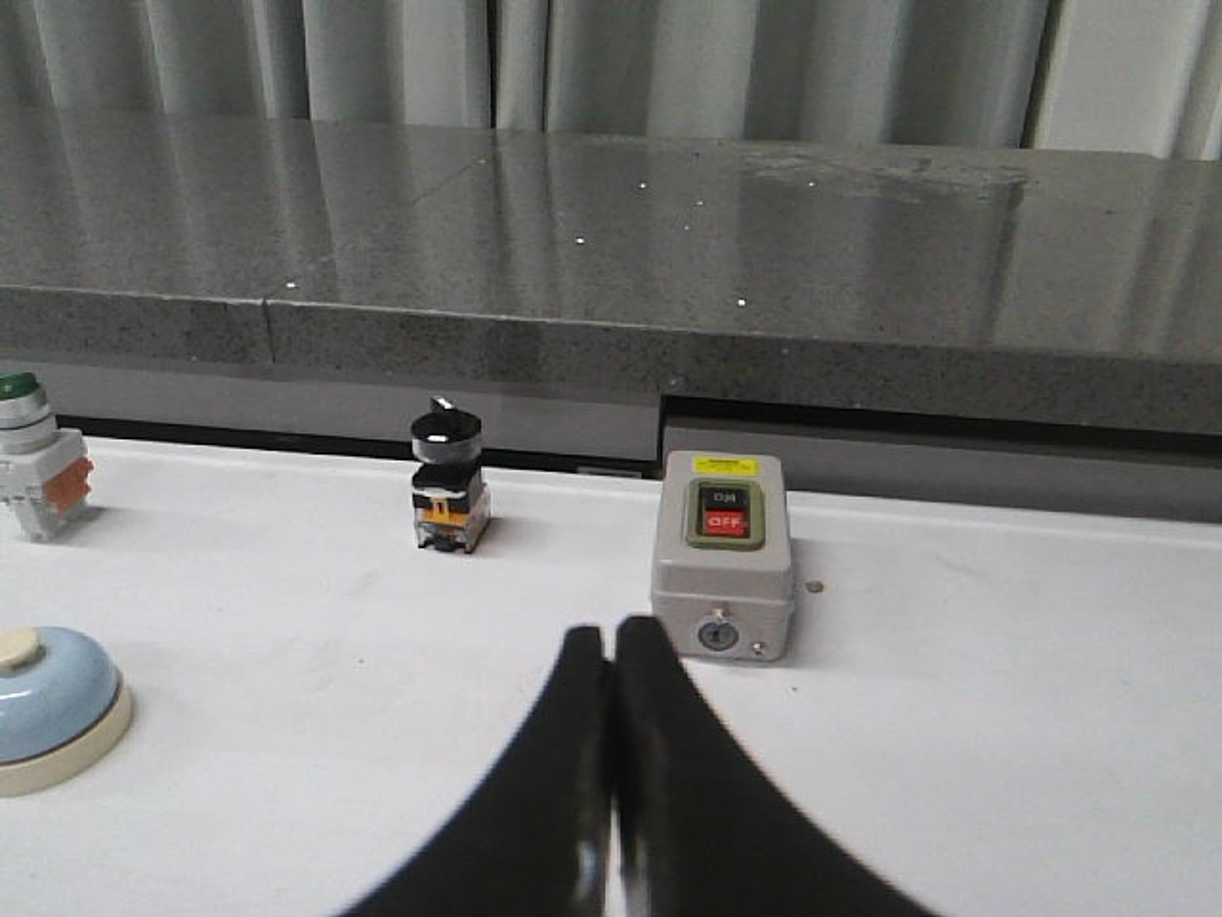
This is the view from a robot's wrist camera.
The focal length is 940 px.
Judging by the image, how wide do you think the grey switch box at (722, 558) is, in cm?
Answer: 5.5cm.
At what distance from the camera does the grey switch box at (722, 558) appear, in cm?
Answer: 38.5cm.
